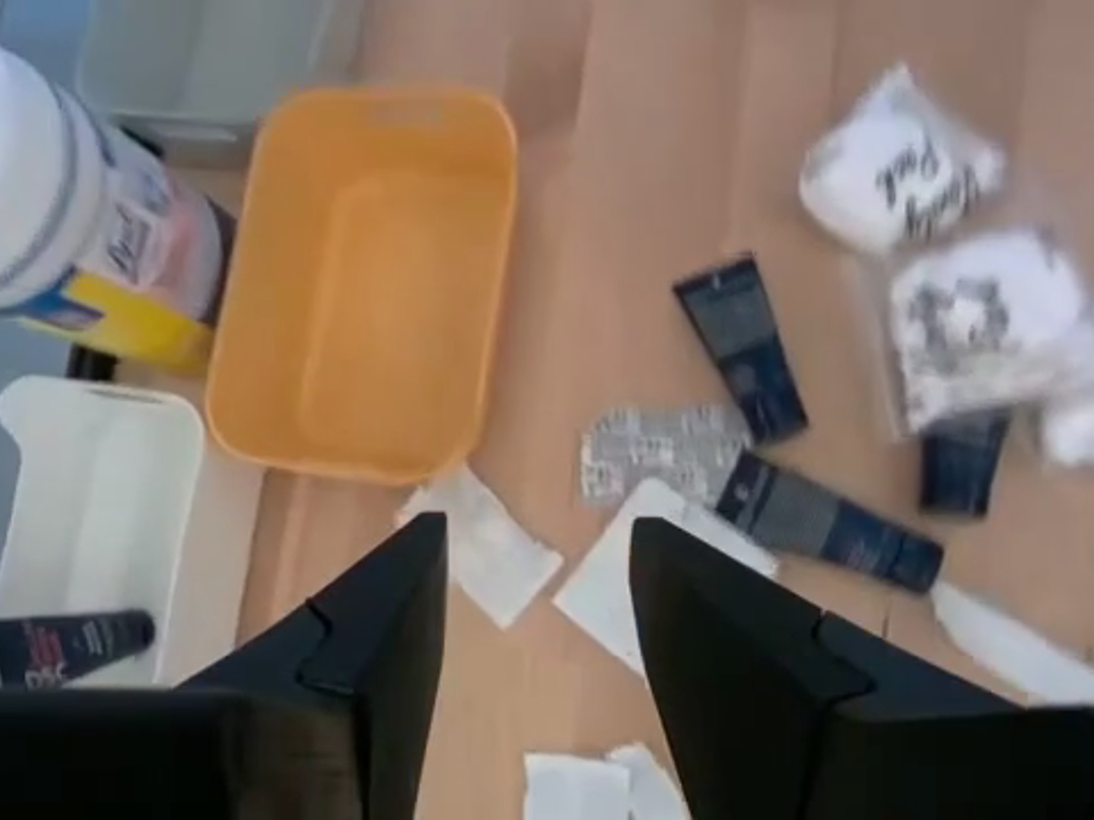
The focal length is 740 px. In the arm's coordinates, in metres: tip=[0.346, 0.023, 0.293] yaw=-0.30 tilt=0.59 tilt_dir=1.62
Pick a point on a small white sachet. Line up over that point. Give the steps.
Small white sachet: at (504, 566)
Spot straight below the gripper: (617, 561)
Error right in the image ≈ -0.061 m
Error up in the image ≈ -0.001 m
Image right, in the arm's axes = (cos(yaw), sin(yaw)) = (cos(-0.30), sin(-0.30)) = (0.955, -0.296)
Image up, in the arm's axes = (-sin(yaw), cos(yaw)) = (0.296, 0.955)
Move = error right · image right + error up · image up = -0.061 · (0.955, -0.296) + (-0.001) · (0.296, 0.955) = (-0.059, 0.017) m
Target = tip + move = (0.346, 0.023) + (-0.059, 0.017) = (0.287, 0.040) m
Length of the move = √((-0.059)² + 0.017²) = 0.061 m
Lined up already (within 0.02 m)? 0.061 ≥ 0.02, so no
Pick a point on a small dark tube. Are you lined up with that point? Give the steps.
Small dark tube: at (723, 294)
Spot straight below the gripper: (617, 561)
Error right in the image ≈ 0.064 m
Error up in the image ≈ 0.142 m
Image right, in the arm's axes = (cos(yaw), sin(yaw)) = (cos(-0.30), sin(-0.30)) = (0.955, -0.296)
Image up, in the arm's axes = (-sin(yaw), cos(yaw)) = (0.296, 0.955)
Move = error right · image right + error up · image up = 0.064 · (0.955, -0.296) + 0.142 · (0.296, 0.955) = (0.103, 0.117) m
Target = tip + move = (0.346, 0.023) + (0.103, 0.117) = (0.449, 0.140) m
Length of the move = √(0.103² + 0.117²) = 0.156 m
Lined up (within 0.02 m)? 0.156 ≥ 0.02, so no
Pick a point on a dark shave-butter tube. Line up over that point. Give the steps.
Dark shave-butter tube: at (798, 520)
Spot straight below the gripper: (617, 561)
Error right in the image ≈ 0.091 m
Error up in the image ≈ 0.020 m
Image right, in the arm's axes = (cos(yaw), sin(yaw)) = (cos(-0.30), sin(-0.30)) = (0.955, -0.296)
Image up, in the arm's axes = (-sin(yaw), cos(yaw)) = (0.296, 0.955)
Move = error right · image right + error up · image up = 0.091 · (0.955, -0.296) + 0.020 · (0.296, 0.955) = (0.093, -0.008) m
Target = tip + move = (0.346, 0.023) + (0.093, -0.008) = (0.439, 0.015) m
Length of the move = √(0.093² + (-0.008)²) = 0.093 m
Lined up already (within 0.02 m)? 0.093 ≥ 0.02, so no
